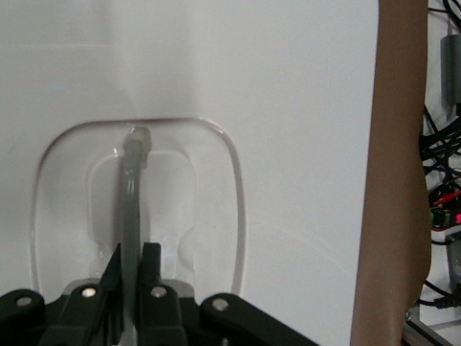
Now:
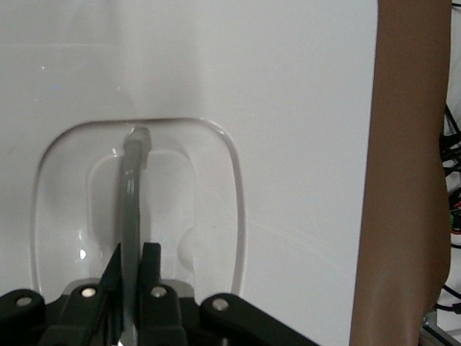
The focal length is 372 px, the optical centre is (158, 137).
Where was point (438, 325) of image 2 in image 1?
[421, 320]
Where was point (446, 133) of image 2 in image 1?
[425, 133]
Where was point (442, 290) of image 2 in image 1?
[424, 286]
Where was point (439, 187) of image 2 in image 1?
[420, 185]
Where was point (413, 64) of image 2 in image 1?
[394, 66]
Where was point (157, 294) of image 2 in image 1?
on the gripper
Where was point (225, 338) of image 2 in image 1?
on the gripper
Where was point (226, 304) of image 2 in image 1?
on the gripper
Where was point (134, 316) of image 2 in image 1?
on the gripper
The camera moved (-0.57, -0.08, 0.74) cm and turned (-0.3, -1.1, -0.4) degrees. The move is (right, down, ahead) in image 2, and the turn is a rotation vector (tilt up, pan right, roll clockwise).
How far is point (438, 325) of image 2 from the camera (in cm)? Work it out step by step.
Match in image 1: (421, 320)
Lens distortion: small
With the camera's turn undone = (421, 320) rotated by (0.3, 1.1, 0.4) degrees = (430, 322)
Parallax in x = 430 - 438 = -8 px, too small to triangulate
Depth by eye ≈ 54.8 cm
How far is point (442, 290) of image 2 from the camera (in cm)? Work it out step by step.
Match in image 1: (424, 286)
Lens distortion: small
With the camera's turn undone = (424, 286) rotated by (0.3, 1.1, 0.4) degrees = (433, 288)
Parallax in x = 433 - 442 = -9 px, too small to triangulate
Depth by eye ≈ 53.9 cm
